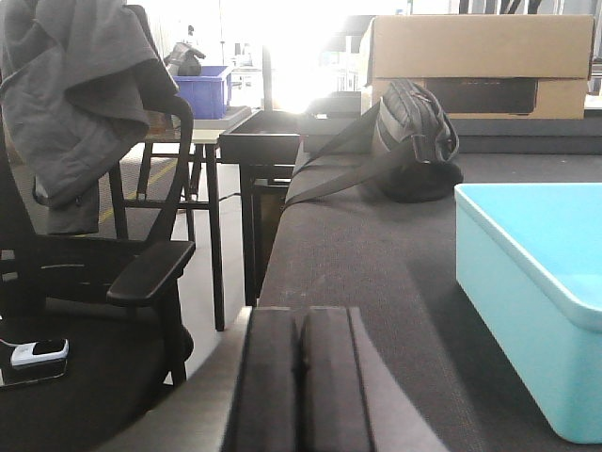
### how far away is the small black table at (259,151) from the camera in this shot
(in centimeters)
128.1

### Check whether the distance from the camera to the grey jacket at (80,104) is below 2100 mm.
yes

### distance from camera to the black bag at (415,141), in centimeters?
70.0

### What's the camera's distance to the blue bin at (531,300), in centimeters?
30.3

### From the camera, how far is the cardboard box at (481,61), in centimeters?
106.3

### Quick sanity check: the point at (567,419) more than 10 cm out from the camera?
yes

